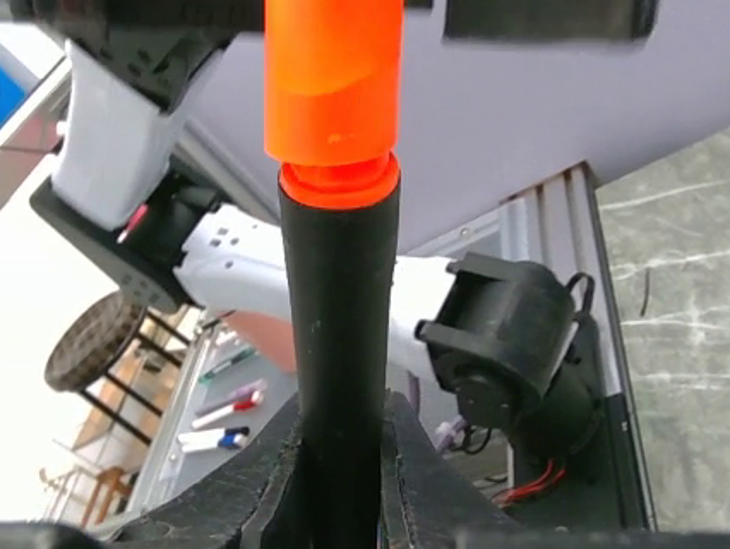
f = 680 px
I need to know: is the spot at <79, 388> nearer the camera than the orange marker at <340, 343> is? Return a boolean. False
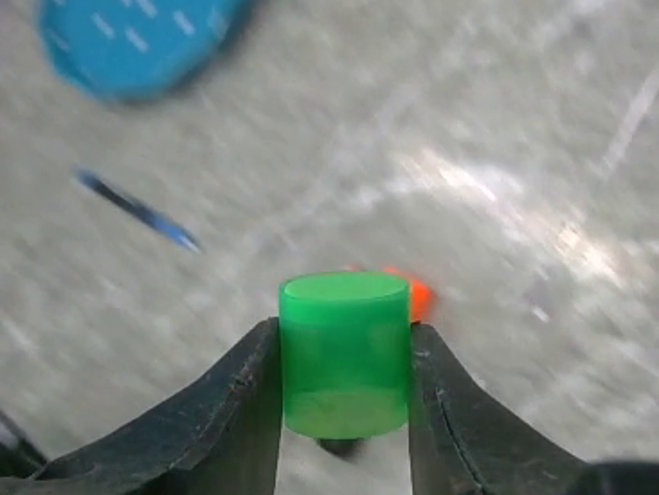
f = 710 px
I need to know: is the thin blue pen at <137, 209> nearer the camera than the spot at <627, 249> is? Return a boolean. False
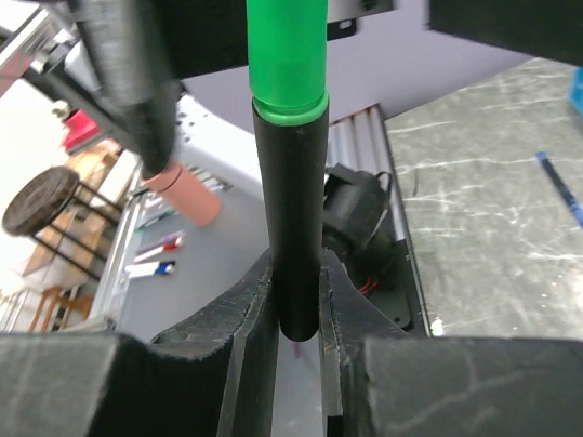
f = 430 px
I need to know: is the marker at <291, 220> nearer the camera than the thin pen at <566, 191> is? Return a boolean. True
